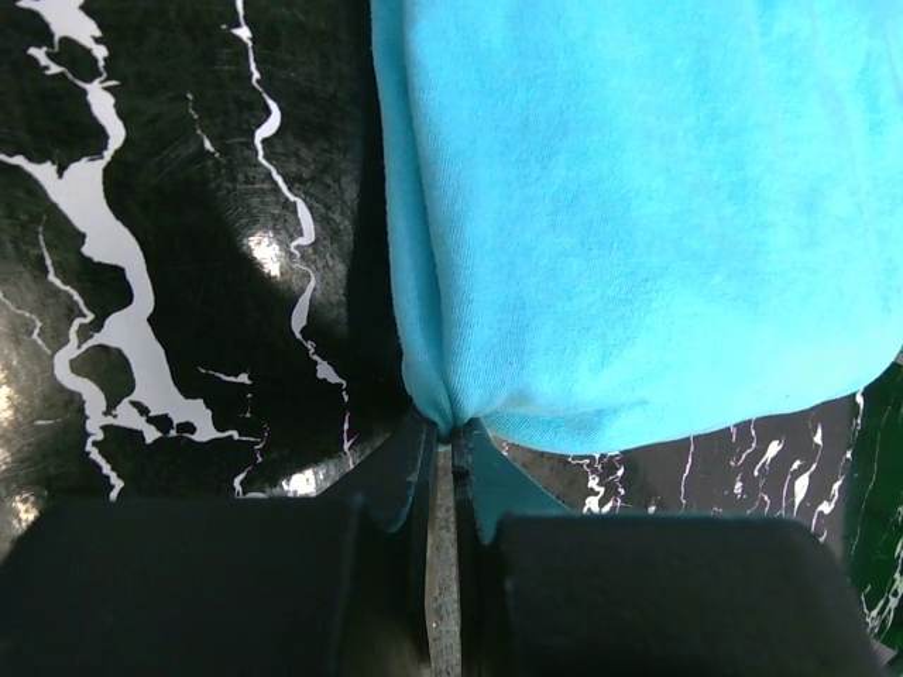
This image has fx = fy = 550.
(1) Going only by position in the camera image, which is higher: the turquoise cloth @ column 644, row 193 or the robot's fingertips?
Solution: the turquoise cloth @ column 644, row 193
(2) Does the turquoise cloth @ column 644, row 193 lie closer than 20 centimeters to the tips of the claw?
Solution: yes
